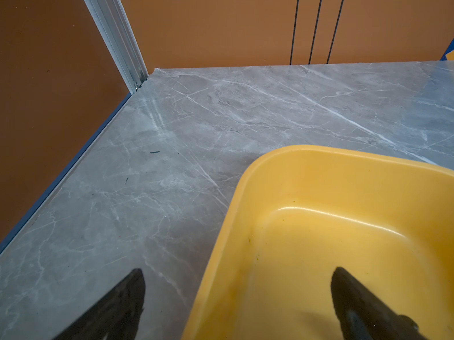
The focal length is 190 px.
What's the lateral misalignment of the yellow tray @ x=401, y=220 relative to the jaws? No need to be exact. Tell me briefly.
Estimate: 132 mm right.
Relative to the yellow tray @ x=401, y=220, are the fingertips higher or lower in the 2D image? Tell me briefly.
In the 2D image, the fingertips appear lower than the yellow tray @ x=401, y=220.
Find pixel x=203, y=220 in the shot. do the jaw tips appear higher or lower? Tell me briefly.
The jaw tips are lower in the shot.
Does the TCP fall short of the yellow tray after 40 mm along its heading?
Yes
